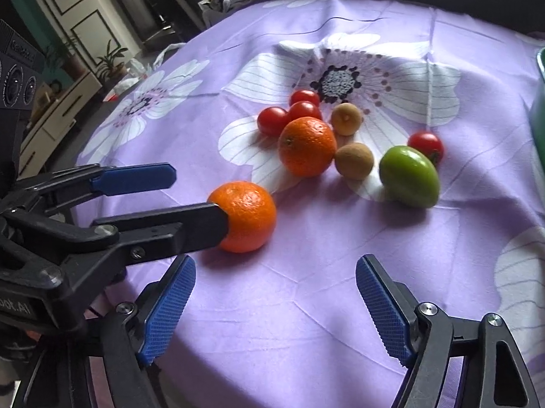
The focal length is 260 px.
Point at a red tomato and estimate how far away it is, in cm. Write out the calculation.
Pixel: (271, 121)
Edges: (263, 133), (281, 107)
Span in pixels = √((281 − 263)² + (133 − 107)²) = 32 px
Physical span ≈ 2.7 cm
Distance from the camera = focal length × physical span ÷ span in pixels = 260 × 2.7 ÷ 32 = 21.9 cm
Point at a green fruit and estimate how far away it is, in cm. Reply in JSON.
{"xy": [409, 175], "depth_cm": 13.5}
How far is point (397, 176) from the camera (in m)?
0.141
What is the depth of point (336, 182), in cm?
17.6
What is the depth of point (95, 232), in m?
0.066
